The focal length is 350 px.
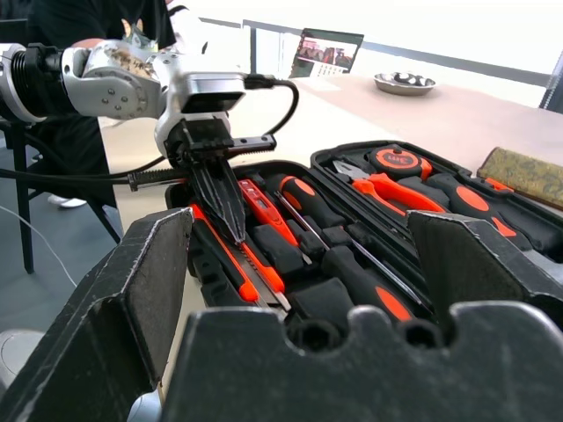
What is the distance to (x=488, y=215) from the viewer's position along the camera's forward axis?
286mm

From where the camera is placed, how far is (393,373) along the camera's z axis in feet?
0.136

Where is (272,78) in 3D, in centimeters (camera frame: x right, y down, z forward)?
(-0.7, -10.8, 29.5)

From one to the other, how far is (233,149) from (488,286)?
0.239 meters

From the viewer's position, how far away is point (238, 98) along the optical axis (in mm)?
266

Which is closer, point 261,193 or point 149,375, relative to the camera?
point 149,375

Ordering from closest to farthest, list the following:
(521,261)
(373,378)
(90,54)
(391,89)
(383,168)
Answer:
(373,378) < (521,261) < (90,54) < (383,168) < (391,89)

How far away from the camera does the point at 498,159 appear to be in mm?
392

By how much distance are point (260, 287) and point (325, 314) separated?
45 millimetres

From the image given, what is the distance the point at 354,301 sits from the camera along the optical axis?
0.216 metres

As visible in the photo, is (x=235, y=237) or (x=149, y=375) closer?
(x=149, y=375)

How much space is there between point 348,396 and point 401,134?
0.525 meters

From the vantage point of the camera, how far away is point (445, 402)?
0.129 feet

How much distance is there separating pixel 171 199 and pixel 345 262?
150 millimetres

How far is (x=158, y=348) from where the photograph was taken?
0.228ft

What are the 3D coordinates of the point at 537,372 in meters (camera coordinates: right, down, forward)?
(0.031, 0.020, 0.041)

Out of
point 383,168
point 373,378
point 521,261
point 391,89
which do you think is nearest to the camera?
point 373,378

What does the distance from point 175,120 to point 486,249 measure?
247mm

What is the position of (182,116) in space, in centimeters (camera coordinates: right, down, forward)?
(-7.5, -6.9, 26.6)

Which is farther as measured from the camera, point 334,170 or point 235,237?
point 334,170

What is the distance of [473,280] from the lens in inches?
2.80

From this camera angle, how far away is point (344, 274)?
230 mm

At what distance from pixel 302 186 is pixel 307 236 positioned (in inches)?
2.61
